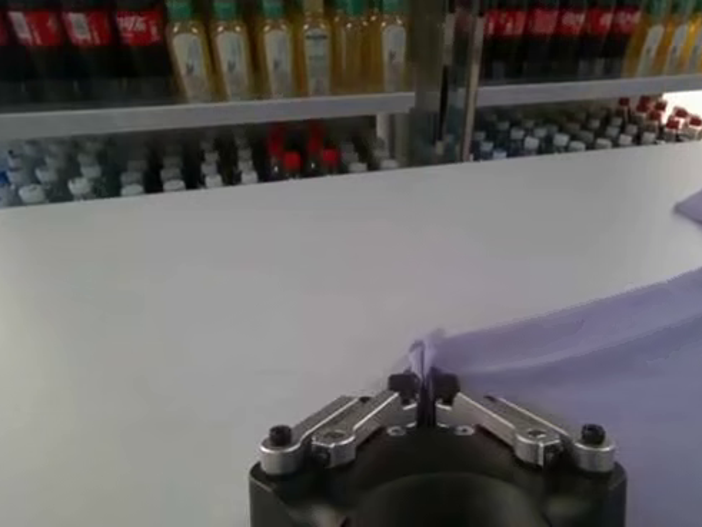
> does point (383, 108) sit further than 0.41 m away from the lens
yes
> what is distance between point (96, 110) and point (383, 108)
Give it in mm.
That's roughly 493 mm.
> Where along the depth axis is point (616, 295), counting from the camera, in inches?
It's about 11.1 in away.
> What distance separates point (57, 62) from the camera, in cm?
78.4 cm or so.
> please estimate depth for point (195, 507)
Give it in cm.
18.5 cm from the camera.
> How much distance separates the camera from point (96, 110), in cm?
Estimated at 80.5 cm.
